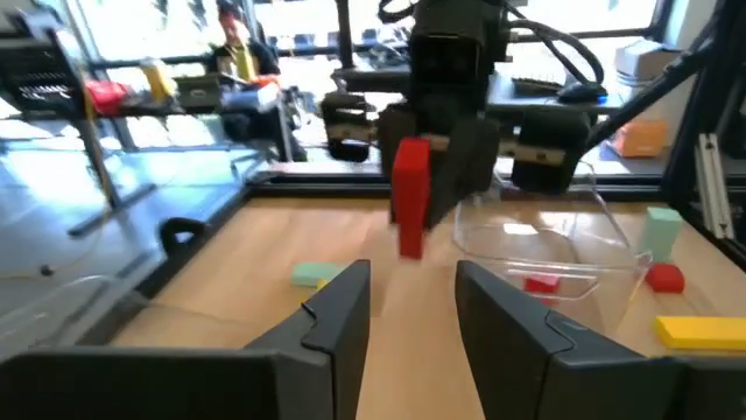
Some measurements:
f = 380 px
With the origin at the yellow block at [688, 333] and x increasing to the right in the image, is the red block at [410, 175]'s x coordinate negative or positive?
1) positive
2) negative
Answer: 2)
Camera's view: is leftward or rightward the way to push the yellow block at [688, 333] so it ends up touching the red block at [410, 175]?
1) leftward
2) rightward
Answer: 1)
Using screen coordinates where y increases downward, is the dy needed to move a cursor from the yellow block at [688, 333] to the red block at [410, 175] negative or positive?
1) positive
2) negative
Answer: 2)
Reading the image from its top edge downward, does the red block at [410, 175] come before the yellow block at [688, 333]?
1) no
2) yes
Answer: 2)
